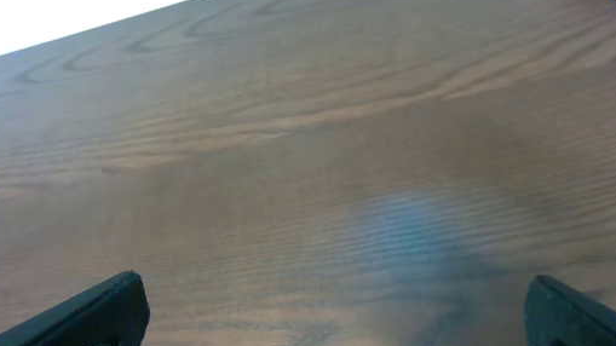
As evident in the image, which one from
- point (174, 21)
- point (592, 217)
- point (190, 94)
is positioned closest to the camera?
point (592, 217)

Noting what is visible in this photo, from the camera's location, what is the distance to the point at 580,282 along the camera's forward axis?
0.723ft

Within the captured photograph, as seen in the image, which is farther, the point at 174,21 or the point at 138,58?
the point at 174,21

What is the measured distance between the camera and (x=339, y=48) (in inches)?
16.81

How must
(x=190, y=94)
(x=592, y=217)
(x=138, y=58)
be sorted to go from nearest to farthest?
(x=592, y=217) < (x=190, y=94) < (x=138, y=58)

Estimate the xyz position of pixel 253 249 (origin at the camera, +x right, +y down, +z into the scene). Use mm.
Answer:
(-41, 58, 303)

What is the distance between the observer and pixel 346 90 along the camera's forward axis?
382 millimetres

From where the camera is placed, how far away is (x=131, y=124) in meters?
0.452

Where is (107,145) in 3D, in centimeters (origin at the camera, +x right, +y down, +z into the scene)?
(-21.9, -3.0, 44.0)

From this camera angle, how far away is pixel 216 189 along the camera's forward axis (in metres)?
0.353

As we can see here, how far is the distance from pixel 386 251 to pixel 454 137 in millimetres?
112

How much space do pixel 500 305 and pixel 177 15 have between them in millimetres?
574

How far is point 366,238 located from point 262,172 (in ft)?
0.384

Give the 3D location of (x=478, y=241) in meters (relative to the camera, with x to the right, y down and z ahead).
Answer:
(0.113, 0.045, 0.254)

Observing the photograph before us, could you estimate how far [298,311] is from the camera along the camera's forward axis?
10.33 inches

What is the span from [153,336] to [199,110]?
0.769ft

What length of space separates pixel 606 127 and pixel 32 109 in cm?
64.9

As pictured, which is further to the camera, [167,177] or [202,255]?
[167,177]

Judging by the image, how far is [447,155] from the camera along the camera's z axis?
30.2 centimetres

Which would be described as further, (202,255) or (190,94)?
(190,94)

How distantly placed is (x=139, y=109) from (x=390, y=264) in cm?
35.0

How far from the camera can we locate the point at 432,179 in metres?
0.293

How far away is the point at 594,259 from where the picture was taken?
22.5 cm
